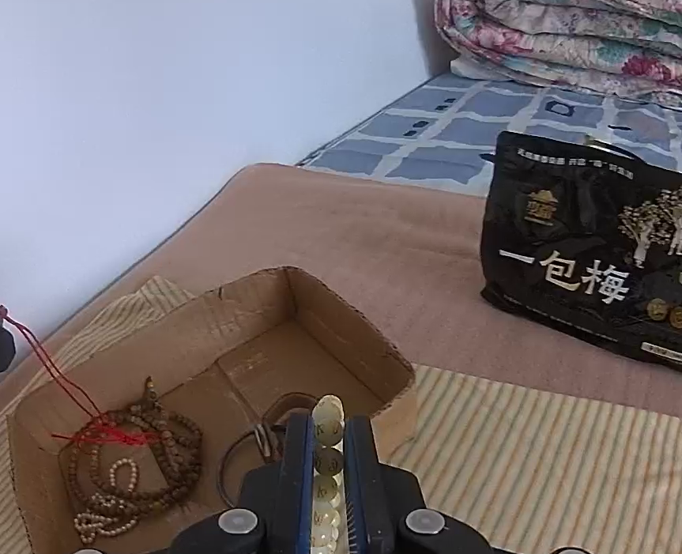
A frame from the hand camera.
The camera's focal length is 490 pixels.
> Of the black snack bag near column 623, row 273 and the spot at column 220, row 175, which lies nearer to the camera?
Weighing the black snack bag near column 623, row 273 against the spot at column 220, row 175 for camera distance, the nearer is the black snack bag near column 623, row 273.
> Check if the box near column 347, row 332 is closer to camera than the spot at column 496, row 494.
no
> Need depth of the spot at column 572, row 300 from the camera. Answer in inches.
The spot at column 572, row 300 sits 14.3 in from the camera.
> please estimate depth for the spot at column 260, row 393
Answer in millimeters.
The z-distance from the camera to the spot at column 260, row 393 is 362 mm.
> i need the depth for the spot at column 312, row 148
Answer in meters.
The camera is separated from the spot at column 312, row 148 by 0.825 m.
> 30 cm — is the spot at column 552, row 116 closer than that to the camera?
no
